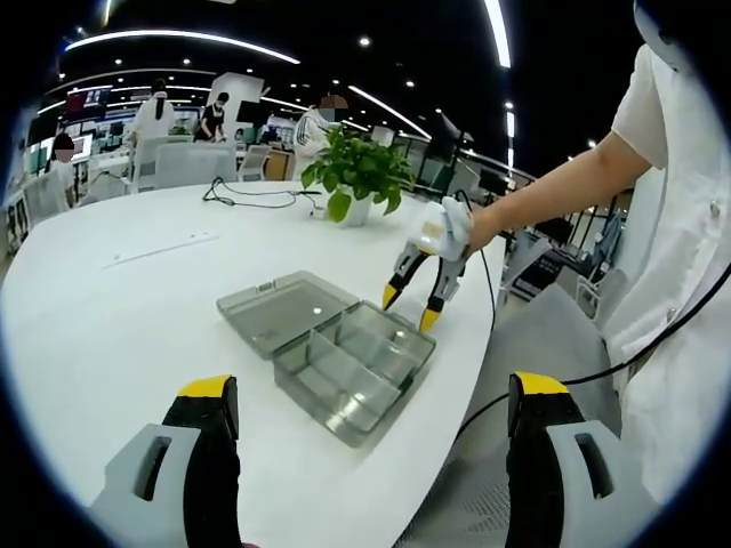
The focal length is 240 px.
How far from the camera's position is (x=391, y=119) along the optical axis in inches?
191.14

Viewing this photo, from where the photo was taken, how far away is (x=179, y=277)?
0.30m

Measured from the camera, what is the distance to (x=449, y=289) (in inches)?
12.91

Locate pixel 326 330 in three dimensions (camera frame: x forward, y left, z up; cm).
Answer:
(27.3, 5.3, -6.8)

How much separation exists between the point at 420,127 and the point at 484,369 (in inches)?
228.91

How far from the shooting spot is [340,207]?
671 millimetres

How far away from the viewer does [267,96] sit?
4025 millimetres

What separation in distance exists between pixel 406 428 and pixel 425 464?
0.151 feet

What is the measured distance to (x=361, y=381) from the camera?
24.4cm

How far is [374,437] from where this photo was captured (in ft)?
0.63

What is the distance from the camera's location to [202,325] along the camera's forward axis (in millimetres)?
245

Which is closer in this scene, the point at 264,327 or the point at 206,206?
the point at 264,327

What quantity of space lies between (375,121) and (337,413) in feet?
20.02

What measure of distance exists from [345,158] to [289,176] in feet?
13.77

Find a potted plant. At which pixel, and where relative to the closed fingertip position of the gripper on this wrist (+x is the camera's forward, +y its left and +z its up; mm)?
(358, 172), offset (536, 41, 346)

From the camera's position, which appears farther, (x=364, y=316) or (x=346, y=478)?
(x=364, y=316)

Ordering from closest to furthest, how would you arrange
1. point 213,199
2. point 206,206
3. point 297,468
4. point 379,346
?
point 297,468 → point 379,346 → point 206,206 → point 213,199

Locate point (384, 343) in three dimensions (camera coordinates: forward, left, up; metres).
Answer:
(0.318, -0.018, -0.096)
